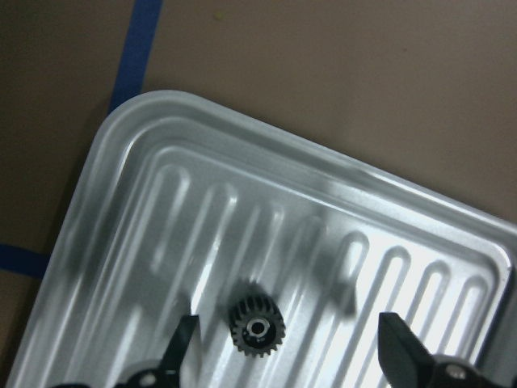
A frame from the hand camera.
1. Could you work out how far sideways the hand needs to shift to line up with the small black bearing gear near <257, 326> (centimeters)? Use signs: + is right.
-1.3
